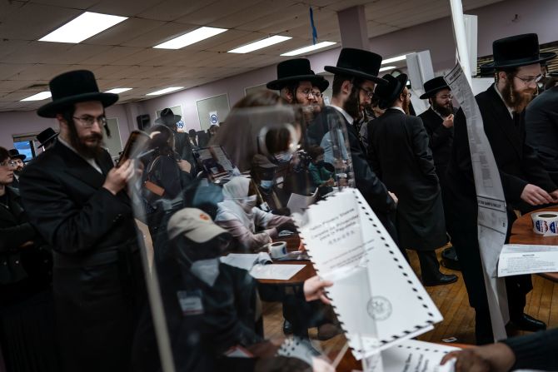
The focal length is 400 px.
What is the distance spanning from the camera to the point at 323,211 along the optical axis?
2.36 feet

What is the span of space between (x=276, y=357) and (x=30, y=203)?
1112 millimetres

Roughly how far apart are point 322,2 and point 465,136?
15.2 ft

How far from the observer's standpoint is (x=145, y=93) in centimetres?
232

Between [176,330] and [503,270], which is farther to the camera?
[503,270]

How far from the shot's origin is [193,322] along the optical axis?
62 centimetres

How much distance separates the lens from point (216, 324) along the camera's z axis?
0.64 m

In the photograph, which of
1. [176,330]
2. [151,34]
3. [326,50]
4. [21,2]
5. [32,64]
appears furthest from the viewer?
[326,50]

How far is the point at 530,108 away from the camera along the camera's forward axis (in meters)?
2.70

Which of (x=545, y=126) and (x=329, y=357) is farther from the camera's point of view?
(x=545, y=126)

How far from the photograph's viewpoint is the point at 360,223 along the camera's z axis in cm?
77

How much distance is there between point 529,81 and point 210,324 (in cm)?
209

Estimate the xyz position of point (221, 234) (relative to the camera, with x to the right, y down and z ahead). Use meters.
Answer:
(-0.09, 0.08, 0.66)

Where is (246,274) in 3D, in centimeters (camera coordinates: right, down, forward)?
(-6, 15, 69)

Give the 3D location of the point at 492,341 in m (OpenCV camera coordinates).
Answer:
(1.10, 0.80, 2.05)

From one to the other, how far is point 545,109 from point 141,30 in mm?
4424

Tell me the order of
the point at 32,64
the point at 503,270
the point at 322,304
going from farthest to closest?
the point at 32,64 > the point at 503,270 > the point at 322,304

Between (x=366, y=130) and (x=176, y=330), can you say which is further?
(x=366, y=130)

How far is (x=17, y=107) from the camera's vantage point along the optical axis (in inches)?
147

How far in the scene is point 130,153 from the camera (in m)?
1.27

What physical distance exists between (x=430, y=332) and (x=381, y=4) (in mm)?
5665

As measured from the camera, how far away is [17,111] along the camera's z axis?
3.67 m

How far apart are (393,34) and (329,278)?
9368 mm
